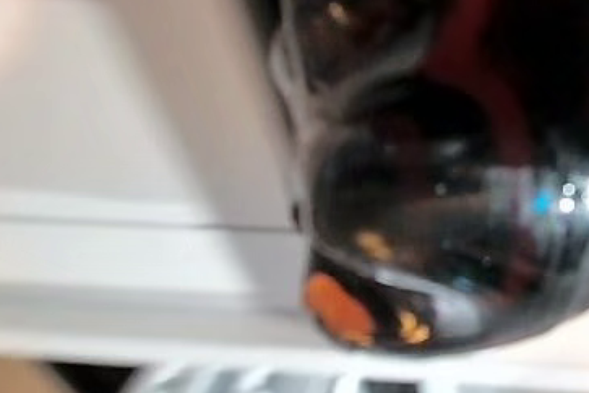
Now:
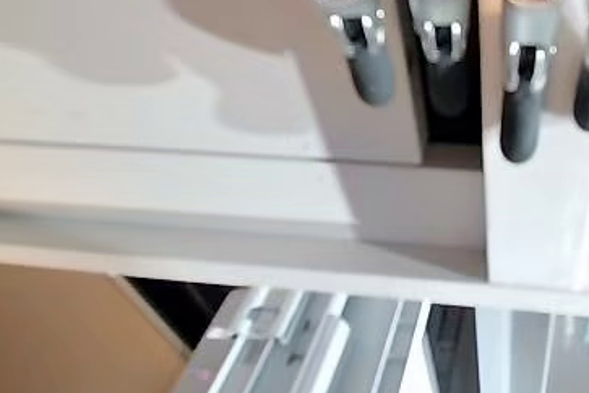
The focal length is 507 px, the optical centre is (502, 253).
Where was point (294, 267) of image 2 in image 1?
[187, 331]
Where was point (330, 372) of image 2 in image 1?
out of view
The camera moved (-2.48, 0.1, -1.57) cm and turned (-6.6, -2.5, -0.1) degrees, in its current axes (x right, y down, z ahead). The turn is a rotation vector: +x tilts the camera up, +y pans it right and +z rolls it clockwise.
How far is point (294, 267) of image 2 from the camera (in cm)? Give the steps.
In image 1: (187, 331)
Lens distortion: small
With the camera's turn undone = (187, 331) rotated by (6.6, 2.5, 0.1) degrees = (220, 270)
Shift in x = 220 - 294 = -74 px
Pixels from centre = 220 - 502 = -282 px
Depth = (focal length · move right - pixels from centre · move ahead) / shift = (507 · (-2.48) - (-282) · (-1.57)) / (-74) = (-1257.36 - 442.74) / (-74) = -1700.1 / (-74) = 23.0 cm
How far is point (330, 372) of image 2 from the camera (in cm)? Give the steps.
In image 1: out of view, so can't triangulate
Depth by eye ≈ 31.8 cm
